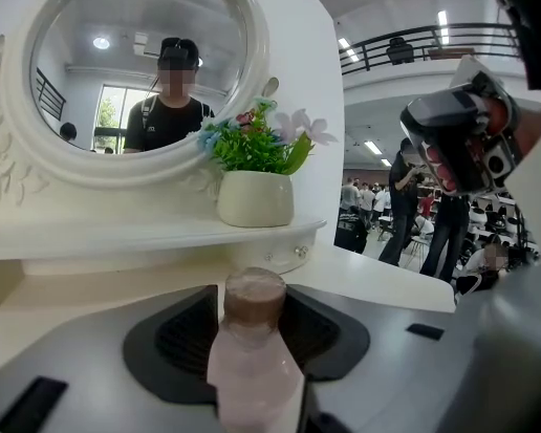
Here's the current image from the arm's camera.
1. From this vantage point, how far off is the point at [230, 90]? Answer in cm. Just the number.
26.8
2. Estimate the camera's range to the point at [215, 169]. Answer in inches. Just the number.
10.6
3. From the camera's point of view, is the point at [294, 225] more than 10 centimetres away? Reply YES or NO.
YES
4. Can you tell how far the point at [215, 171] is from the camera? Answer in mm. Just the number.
270
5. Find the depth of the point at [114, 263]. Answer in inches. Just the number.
6.7
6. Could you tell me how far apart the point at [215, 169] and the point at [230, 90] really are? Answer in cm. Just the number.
17.9
